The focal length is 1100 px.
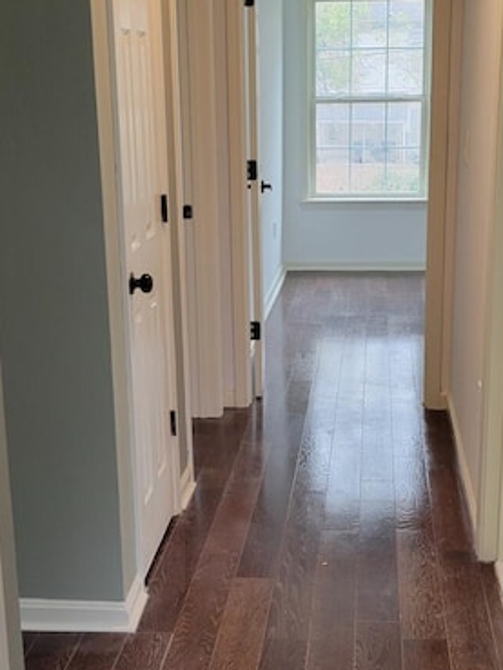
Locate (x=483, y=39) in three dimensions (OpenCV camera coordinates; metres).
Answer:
(0.81, -1.02, 3.86)

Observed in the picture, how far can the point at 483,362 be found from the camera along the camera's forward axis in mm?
3550

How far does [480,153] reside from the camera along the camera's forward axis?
3866 mm

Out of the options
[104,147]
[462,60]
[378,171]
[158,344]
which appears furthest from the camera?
[378,171]

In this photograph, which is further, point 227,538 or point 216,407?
point 216,407

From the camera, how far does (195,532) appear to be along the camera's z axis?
383 cm

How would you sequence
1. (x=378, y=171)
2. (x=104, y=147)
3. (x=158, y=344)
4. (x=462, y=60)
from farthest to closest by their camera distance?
(x=378, y=171), (x=462, y=60), (x=158, y=344), (x=104, y=147)

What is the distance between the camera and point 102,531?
309 centimetres

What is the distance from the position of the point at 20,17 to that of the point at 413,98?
6.09 m

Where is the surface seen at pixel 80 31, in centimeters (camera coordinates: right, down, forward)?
(-43, -75, 283)

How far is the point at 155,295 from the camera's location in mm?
3655

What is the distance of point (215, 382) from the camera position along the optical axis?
5.14 m

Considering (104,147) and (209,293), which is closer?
(104,147)

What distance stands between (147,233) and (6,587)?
163 centimetres

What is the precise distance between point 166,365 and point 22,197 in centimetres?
103

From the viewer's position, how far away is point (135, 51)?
11.0 feet

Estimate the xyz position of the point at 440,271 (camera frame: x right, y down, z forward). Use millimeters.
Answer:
(868, -287, 5039)

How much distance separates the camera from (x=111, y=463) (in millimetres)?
3047

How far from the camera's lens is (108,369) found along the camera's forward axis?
3.00 m

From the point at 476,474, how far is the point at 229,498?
962 millimetres

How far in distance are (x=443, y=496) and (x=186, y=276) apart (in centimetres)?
136

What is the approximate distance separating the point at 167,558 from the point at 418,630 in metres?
0.95

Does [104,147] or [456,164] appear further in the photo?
[456,164]
